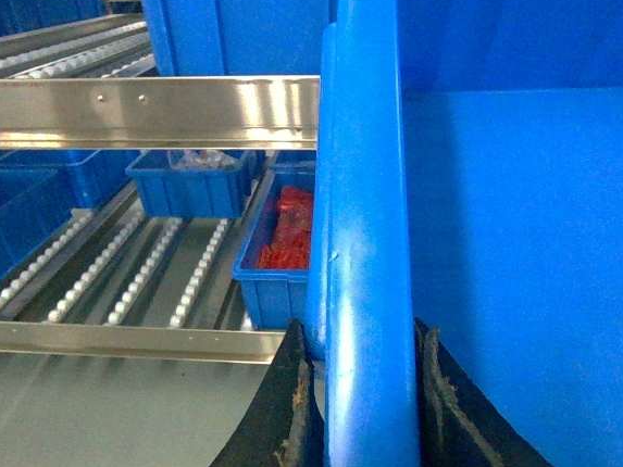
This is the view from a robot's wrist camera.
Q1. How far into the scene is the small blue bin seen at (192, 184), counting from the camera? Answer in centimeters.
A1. ~126.9cm

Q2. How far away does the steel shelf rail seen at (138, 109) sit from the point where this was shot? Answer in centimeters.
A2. ~58.5cm

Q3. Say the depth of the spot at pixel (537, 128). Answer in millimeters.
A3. ~279mm

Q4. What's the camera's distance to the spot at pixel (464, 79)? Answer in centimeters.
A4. ~27.3cm

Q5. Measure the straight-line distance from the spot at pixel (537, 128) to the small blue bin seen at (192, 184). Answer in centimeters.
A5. ~110.4cm

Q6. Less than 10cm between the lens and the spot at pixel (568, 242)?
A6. nope

